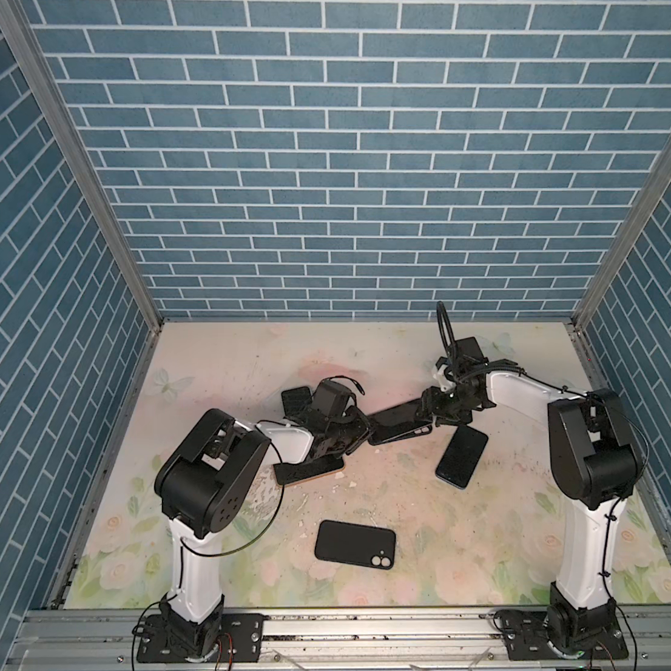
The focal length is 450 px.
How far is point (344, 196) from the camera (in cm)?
98.5
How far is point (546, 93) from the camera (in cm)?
83.0
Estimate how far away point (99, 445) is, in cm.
100.5
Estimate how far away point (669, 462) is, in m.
0.935
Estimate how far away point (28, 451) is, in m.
0.775
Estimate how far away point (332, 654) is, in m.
0.744
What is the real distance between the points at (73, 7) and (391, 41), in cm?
52.4
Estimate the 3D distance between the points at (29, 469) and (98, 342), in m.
0.323
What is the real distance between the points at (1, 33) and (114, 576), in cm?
94.4
